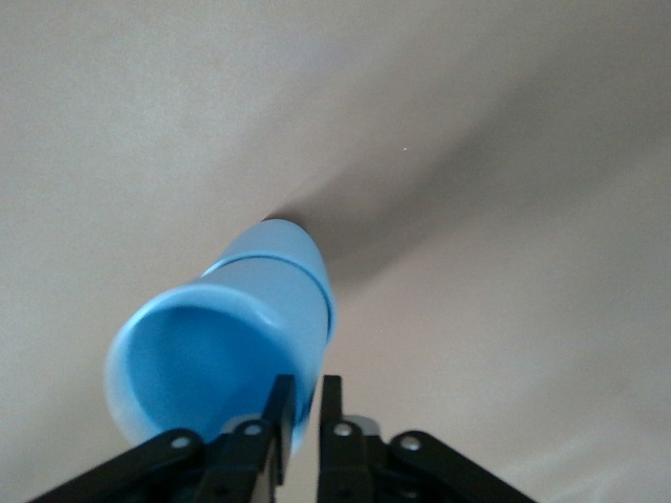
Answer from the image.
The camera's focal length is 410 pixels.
Point [373, 446] and point [69, 171] differ in depth, and the closer of them is point [373, 446].
The segment joining point [519, 243] and point [652, 217] has a length of 0.106 metres.
The depth of point [519, 243] is 0.321 metres.
Of the pair point [55, 375] and point [187, 373], the one farther out is point [55, 375].
The camera is separated from point [457, 198] by 0.305 metres.
Point [652, 217] sits 0.317 metres from the camera.
